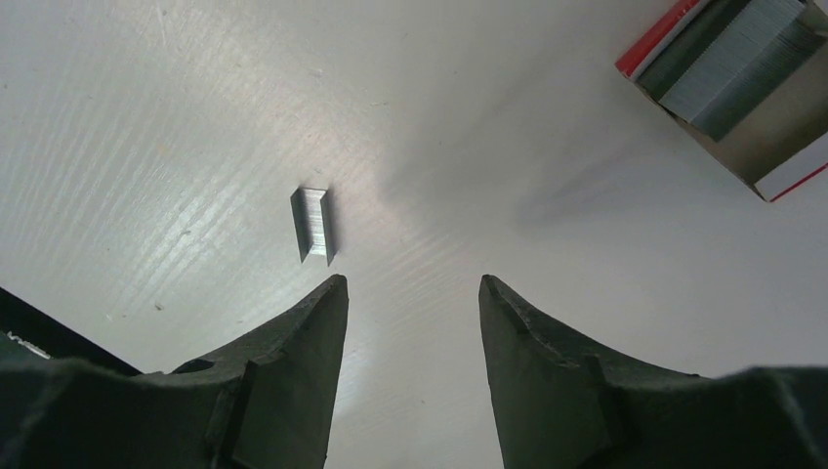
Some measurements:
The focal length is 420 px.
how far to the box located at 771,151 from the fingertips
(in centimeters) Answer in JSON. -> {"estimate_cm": 12.4}
